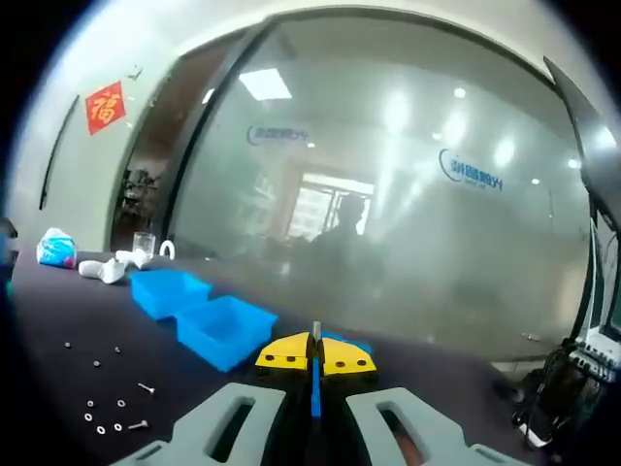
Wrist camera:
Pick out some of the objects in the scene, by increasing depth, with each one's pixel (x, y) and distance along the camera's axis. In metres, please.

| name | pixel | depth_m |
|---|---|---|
| blue plastic tray | [223, 331] | 0.333 |
| blue plastic tray | [161, 293] | 0.350 |

